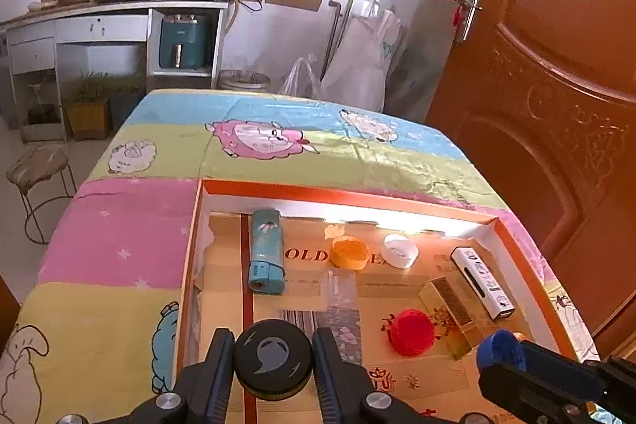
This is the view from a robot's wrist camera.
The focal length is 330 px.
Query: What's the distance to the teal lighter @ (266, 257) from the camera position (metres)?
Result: 0.217 m.
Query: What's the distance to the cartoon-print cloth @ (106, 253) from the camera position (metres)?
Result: 0.217 m.
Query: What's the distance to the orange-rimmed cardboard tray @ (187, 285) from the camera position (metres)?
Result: 0.182 m.
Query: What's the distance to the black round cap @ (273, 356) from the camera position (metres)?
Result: 0.113 m.
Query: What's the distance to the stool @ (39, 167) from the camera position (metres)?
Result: 0.874 m.
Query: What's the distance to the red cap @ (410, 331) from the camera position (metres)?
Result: 0.193 m.
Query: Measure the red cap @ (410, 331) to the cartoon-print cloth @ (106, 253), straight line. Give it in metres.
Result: 0.215 m.
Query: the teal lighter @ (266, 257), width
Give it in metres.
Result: 0.022 m.
